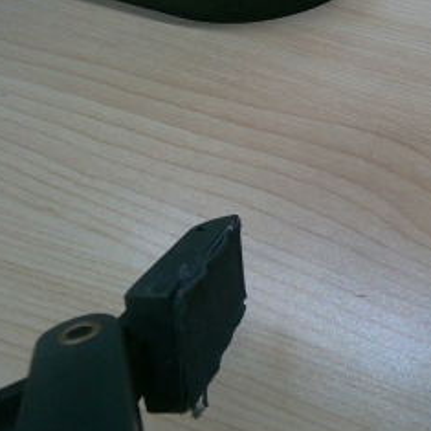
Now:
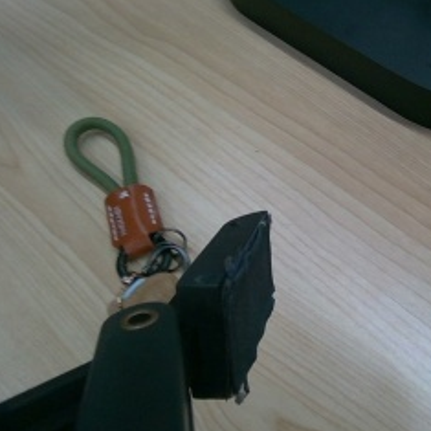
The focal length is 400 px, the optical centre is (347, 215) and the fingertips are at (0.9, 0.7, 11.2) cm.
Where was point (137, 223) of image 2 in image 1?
out of view
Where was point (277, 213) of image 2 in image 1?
[26, 152]
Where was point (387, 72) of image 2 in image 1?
out of view
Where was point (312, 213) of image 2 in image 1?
[73, 141]
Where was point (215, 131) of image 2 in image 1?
out of view
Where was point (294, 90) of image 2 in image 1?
[55, 24]
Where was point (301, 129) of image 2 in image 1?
[63, 59]
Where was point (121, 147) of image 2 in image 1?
out of view
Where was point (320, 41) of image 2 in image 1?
out of view
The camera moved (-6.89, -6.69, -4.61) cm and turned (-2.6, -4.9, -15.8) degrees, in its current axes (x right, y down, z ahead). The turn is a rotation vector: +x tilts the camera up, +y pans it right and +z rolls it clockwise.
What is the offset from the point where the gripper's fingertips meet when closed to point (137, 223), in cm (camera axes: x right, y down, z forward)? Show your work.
Match in image 1: out of view, so can't triangulate
Depth ≈ 20.4 cm
Right of the camera = (x − centre x) × depth ÷ focal length = (137 − 347) × 20.4 ÷ 400 = -10.7 cm
Down from the camera = (y − centre y) × depth ÷ focal length = (223 − 215) × 20.4 ÷ 400 = 0.4 cm
Offset = (right, down, depth) − fingertips = (-10.7, 0.4, 20.4) − (0.9, 0.7, 11.2) = (-11.6, -0.3, 9.2) cm
Between the fingers? no
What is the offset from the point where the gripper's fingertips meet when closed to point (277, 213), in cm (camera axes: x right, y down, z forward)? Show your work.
Match in image 1: (26, 152)
Lens distortion: small
With the camera's turn undone = (26, 152) rotated by (2.6, 4.9, 15.8) degrees = (104, 61)
Parallax in x = 104 − 277 = -173 px
Pixels from centre = 104 − 347 = -243 px
Depth = (focal length × move right − pixels from centre × move ahead) ÷ parallax = (400 × (-6.89) − (-243) × (-4.61)) ÷ (-173) = (-2756 − 1120.23) ÷ (-173) = -3876.23 ÷ (-173) = 22.4 cm
Right of the camera = (x − centre x) × depth ÷ focal length = (277 − 347) × 22.4 ÷ 400 = -3.9 cm
Down from the camera = (y − centre y) × depth ÷ focal length = (213 − 215) × 22.4 ÷ 400 = -0.1 cm
Offset = (right, down, depth) − fingertips = (-3.9, -0.1, 22.4) − (0.9, 0.7, 11.2) = (-4.8, -0.8, 11.2) cm
Between the fingers? no
